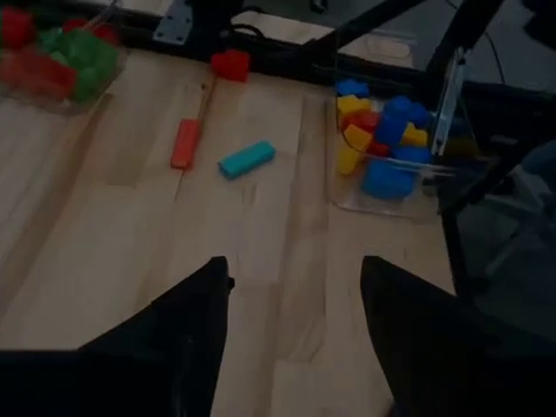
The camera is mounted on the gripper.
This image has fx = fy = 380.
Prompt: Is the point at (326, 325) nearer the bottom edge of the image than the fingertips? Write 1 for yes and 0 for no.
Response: 1

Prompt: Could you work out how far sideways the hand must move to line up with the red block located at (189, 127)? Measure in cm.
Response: 11.1 cm left

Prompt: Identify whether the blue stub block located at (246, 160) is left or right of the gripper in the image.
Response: left

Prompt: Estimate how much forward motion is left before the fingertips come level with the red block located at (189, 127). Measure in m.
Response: 0.401 m

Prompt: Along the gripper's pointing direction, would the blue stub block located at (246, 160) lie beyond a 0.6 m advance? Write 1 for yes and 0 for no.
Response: 0

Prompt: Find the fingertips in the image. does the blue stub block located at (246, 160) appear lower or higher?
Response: higher

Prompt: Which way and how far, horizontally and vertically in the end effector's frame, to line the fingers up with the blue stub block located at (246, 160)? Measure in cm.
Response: 3.6 cm left / 4.5 cm down

